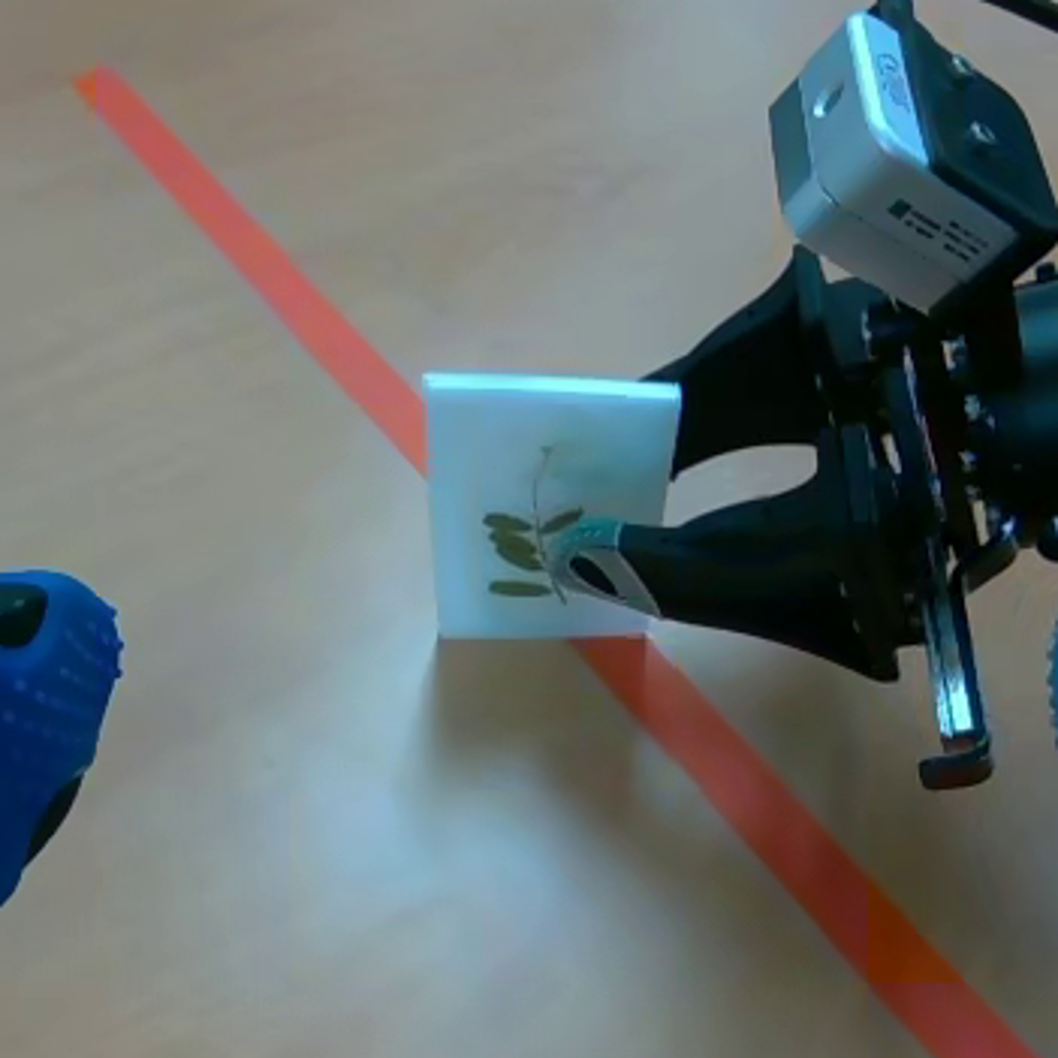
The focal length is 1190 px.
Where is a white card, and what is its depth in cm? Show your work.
Pixel: (532, 456)
Opposite edges: (432, 506), (661, 506)
Size in the image = 661 - 432 = 229 px
Physical size ≈ 5.6 cm
Distance from the camera = focal length · physical size / size in the image = 1190 · 5.6 / 229 = 29.1 cm
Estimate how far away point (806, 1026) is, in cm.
27.4
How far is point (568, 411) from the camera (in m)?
0.270
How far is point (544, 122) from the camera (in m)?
0.471
